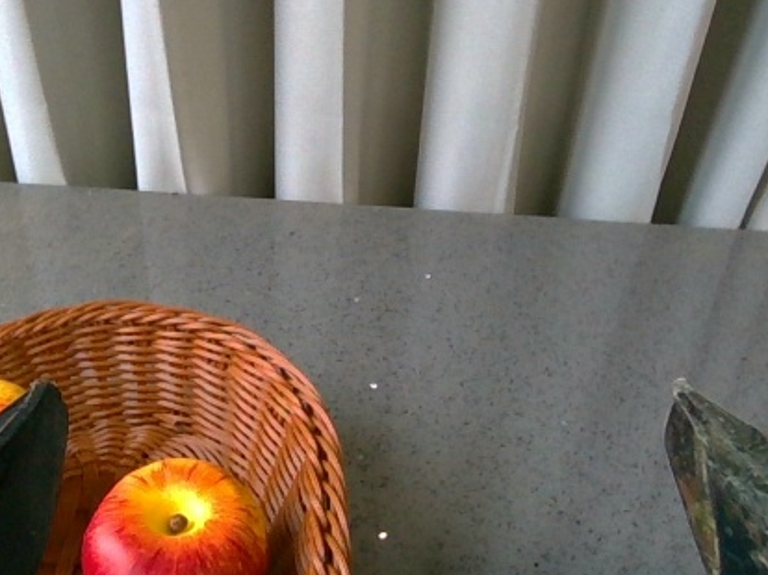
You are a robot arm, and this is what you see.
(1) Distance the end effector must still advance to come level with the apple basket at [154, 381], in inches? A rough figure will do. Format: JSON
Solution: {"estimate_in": 10}
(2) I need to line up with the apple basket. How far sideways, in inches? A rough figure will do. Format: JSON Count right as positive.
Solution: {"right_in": -3}
